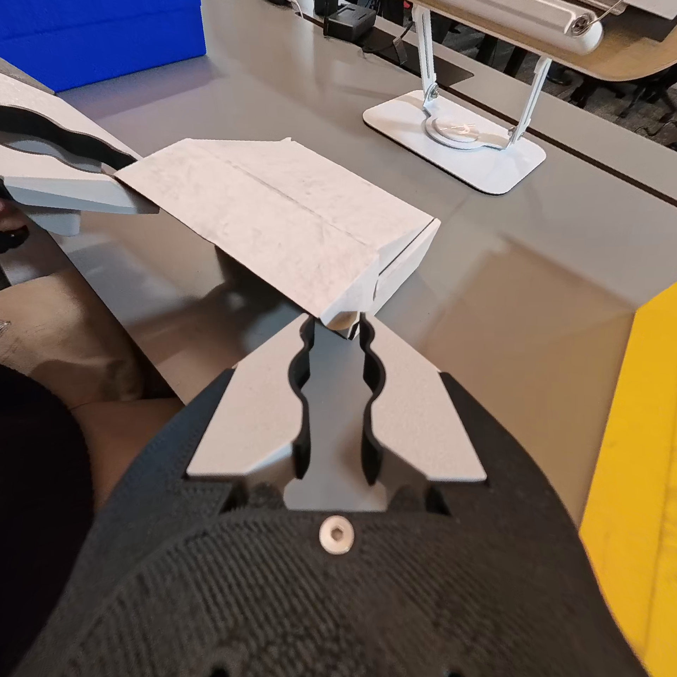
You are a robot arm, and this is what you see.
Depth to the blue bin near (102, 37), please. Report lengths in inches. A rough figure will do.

13 in.

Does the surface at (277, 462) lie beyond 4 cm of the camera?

Yes.

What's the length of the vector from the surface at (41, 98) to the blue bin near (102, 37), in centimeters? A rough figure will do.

31 cm.

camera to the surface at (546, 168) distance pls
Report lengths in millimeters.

385 mm.

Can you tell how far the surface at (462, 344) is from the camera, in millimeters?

230 mm.

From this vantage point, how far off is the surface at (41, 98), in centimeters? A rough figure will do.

16 cm.

